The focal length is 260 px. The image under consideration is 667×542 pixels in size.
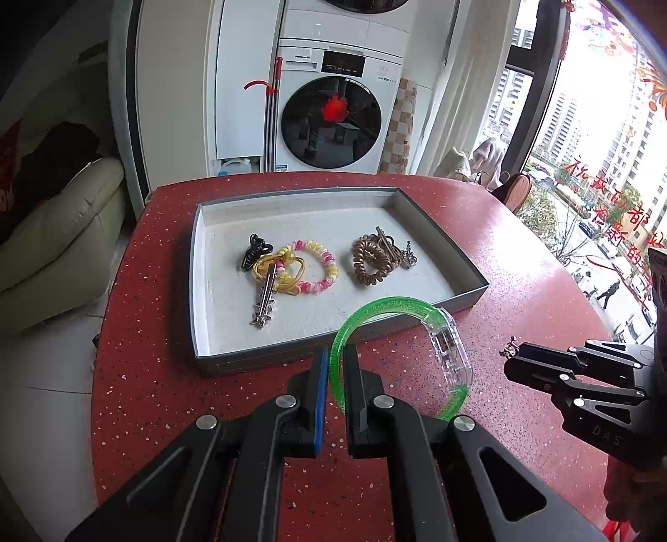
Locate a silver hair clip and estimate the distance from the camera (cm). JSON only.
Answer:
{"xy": [264, 302], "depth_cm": 22.3}

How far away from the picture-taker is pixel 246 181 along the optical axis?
0.393 metres

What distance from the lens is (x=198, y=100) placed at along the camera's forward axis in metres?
0.589

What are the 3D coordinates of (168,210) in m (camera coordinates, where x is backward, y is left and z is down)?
(-0.317, 0.255, -0.113)

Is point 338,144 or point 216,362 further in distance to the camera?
point 338,144

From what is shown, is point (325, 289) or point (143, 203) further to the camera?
point (143, 203)

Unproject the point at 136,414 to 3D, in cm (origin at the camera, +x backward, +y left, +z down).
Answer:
(-14.1, 16.1, 10.4)

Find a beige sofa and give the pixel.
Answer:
(53, 242)

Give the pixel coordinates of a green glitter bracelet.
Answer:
[387,304]

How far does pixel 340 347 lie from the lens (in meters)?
0.128

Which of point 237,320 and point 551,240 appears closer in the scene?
point 237,320

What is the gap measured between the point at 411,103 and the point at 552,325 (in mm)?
1330

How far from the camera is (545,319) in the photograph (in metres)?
0.279

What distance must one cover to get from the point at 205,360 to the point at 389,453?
13.9 centimetres

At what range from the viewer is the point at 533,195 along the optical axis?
341.6 centimetres

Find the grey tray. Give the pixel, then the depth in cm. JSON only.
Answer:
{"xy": [199, 292], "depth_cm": 21.6}

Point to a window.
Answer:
(604,167)

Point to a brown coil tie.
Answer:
(371, 261)

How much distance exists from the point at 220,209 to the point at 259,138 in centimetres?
99.2

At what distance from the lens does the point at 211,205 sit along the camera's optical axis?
0.915 ft

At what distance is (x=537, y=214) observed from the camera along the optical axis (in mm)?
3424

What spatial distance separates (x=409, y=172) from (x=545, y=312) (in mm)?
1372

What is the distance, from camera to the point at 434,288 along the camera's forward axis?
0.276 metres
